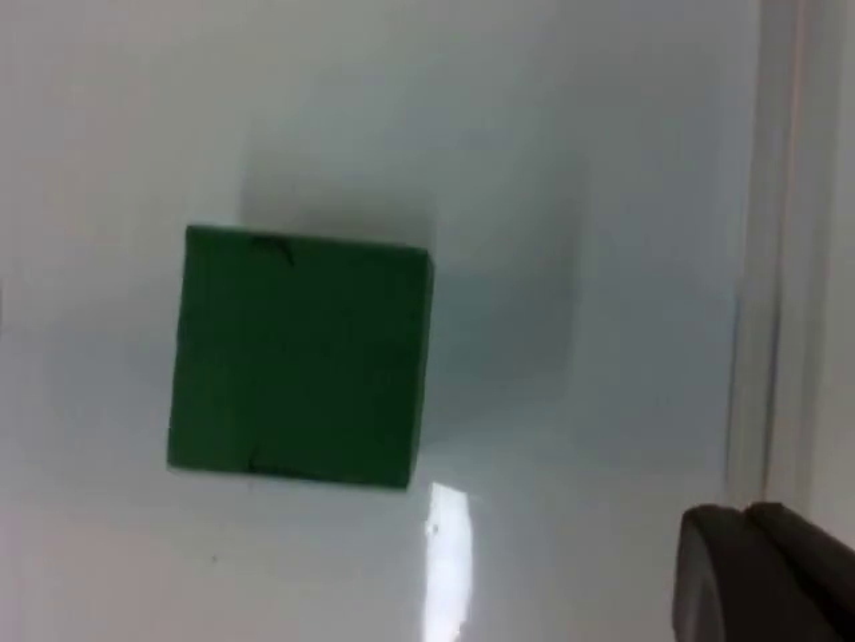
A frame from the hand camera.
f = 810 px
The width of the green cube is 2.0 inches.
